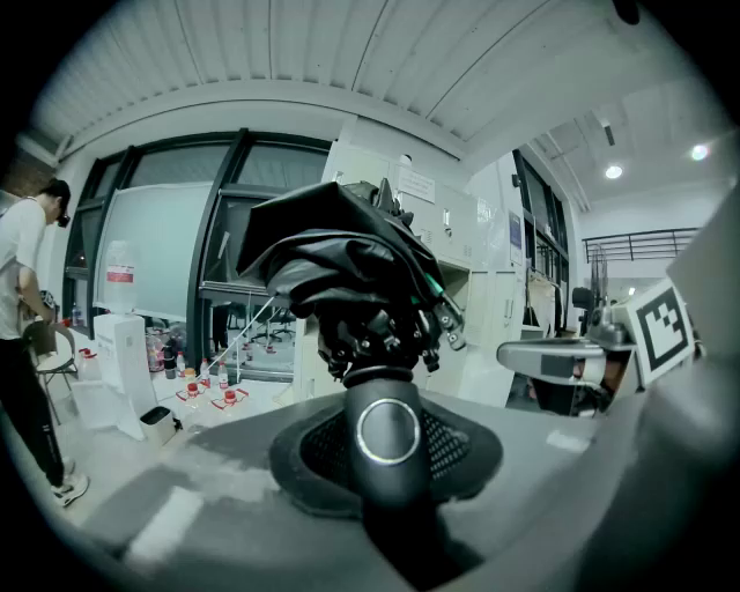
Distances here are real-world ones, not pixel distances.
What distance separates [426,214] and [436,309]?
2.733ft

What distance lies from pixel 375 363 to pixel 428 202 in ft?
2.98

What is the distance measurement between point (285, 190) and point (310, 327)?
1.23m

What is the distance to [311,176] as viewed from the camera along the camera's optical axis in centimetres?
127.2

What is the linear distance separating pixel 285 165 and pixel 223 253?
0.91 metres

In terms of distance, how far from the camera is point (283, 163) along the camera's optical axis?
1213mm

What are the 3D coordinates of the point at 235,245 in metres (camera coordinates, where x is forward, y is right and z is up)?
(1.148, -1.087, 0.415)

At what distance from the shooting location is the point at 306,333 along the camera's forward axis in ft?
2.05

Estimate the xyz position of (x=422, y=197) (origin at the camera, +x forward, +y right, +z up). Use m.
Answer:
(0.779, 0.249, 0.501)

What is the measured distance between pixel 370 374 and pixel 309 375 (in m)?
0.65

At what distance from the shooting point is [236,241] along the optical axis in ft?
3.76

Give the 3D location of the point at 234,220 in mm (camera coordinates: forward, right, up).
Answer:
(1120, -1110, 626)

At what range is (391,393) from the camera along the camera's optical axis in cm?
8.0

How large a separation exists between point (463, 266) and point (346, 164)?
745 mm

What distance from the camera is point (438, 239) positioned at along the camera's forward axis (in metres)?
0.81

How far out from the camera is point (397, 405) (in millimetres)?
75

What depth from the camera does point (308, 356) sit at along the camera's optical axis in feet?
2.05

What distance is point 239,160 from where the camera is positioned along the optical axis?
1.08 metres
